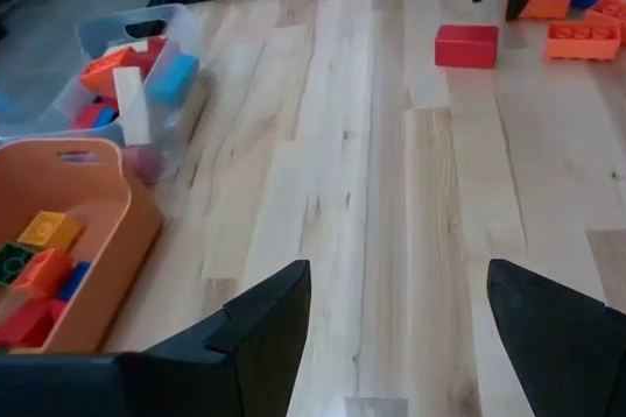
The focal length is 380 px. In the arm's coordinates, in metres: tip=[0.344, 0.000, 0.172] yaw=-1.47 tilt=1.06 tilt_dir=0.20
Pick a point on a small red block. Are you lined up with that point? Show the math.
Small red block: pixel (465, 42)
Going straight down, the gripper lands at: (428, 410)
Error right in the picture ≈ 0.076 m
Error up in the picture ≈ 0.321 m
Picture right, in the arm's axes = (cos(yaw), sin(yaw)) = (cos(-1.47), sin(-1.47)) = (0.101, -0.995)
Picture up, in the arm's axes = (-sin(yaw), cos(yaw)) = (0.995, 0.101)
Move = error right × picture right + error up × picture up = 0.076 × (0.101, -0.995) + 0.321 × (0.995, 0.101) = (0.327, -0.043) m
Target = tip + move = (0.344, 0.000) + (0.327, -0.043) = (0.671, -0.043) m
Length of the move = √(0.327² + (-0.043)²) = 0.330 m
Lined up (within 0.02 m)? 0.330 ≥ 0.02, so no
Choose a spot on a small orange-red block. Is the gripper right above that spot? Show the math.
Small orange-red block: pixel (48, 269)
Going straight down, the gripper lands at: (428, 410)
Error right in the picture ≈ -0.274 m
Error up in the picture ≈ 0.094 m
Picture right, in the arm's axes = (cos(yaw), sin(yaw)) = (cos(-1.47), sin(-1.47)) = (0.101, -0.995)
Picture up, in the arm's axes = (-sin(yaw), cos(yaw)) = (0.995, 0.101)
Move = error right × picture right + error up × picture up = -0.274 × (0.101, -0.995) + 0.094 × (0.995, 0.101) = (0.066, 0.282) m
Target = tip + move = (0.344, 0.000) + (0.066, 0.282) = (0.410, 0.282) m
Length of the move = √(0.066² + 0.282²) = 0.290 m
Lined up (within 0.02 m)? 0.290 ≥ 0.02, so no
